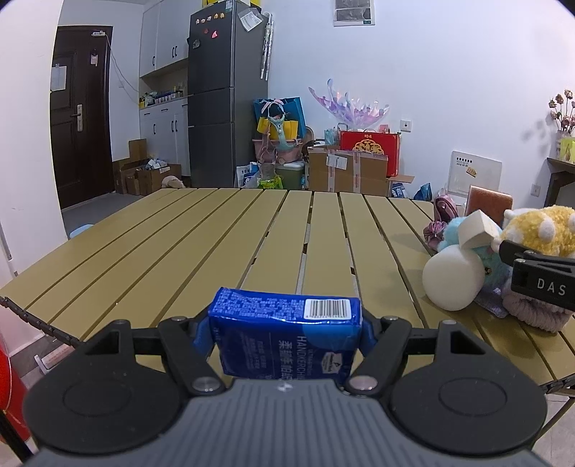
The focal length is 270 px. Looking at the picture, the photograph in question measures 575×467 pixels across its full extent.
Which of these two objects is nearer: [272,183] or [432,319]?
[432,319]

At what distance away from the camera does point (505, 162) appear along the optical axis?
58.17 inches

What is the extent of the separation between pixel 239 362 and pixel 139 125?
3.40m

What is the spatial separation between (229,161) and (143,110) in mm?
1615

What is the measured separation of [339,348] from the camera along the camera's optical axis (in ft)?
0.34

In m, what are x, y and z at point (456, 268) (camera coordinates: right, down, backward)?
(0.150, 0.026, -0.203)

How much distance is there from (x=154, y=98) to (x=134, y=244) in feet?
9.75

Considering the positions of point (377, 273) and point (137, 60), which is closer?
point (377, 273)

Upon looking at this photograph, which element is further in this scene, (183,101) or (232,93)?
(183,101)

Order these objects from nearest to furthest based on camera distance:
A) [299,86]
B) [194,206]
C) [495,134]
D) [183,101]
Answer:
[194,206] < [495,134] < [299,86] < [183,101]

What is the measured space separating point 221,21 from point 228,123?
89.7cm

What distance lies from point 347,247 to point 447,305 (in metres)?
0.16

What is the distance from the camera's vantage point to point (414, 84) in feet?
5.31

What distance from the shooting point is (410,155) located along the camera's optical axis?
1851mm

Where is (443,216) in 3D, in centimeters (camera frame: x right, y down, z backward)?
(21.3, -3.0, -31.9)

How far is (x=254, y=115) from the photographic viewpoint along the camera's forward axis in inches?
82.15

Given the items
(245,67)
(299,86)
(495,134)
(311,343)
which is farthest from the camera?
(299,86)

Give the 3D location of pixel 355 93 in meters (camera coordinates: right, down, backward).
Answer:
(0.546, -1.159, -1.868)

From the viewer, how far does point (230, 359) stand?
0.12 meters

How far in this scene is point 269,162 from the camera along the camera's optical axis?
2067mm

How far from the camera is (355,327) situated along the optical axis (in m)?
0.10

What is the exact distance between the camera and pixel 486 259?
0.637 ft

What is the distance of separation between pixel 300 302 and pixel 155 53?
10.790 feet
